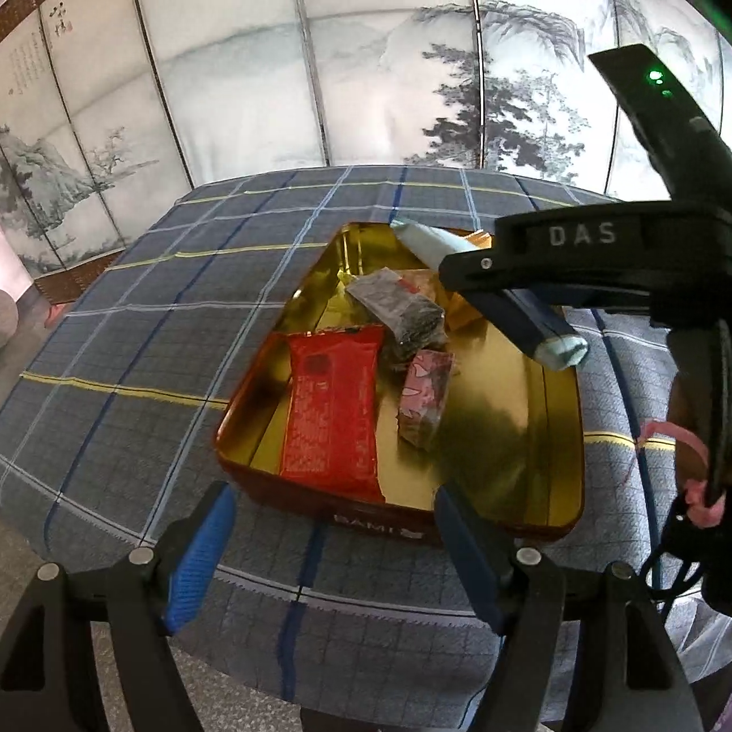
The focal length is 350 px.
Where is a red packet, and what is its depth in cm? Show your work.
Position in the image: (330, 414)
Edge pixels: (288, 414), (375, 414)
Apparent size = 375 - 288 = 87 px
True size ≈ 4.9 cm
Distance = focal length · true size / apparent size = 350 · 4.9 / 87 = 19.7 cm
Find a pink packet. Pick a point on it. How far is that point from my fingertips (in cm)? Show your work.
Where the fingertips would meet: pixel (334, 482), depth ≈ 13.1 cm
Pink packet: pixel (423, 397), depth ≈ 18.1 cm
Forward = object depth - fingertip depth = 18.1 - 13.1 = 5.0 cm
Right of the fingertips ≈ 4.7 cm
Down from the fingertips ≈ -3.1 cm
Total distance = √(forward² + right² + down²) = √(5.0² + 4.7² + (-3.1)²) = 7.5 cm
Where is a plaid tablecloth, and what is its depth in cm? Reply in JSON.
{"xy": [126, 340], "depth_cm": 30.9}
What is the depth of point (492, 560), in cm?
6.9
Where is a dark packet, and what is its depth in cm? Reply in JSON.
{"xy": [403, 312], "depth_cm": 20.8}
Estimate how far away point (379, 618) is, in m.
0.141
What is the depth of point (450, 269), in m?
0.151
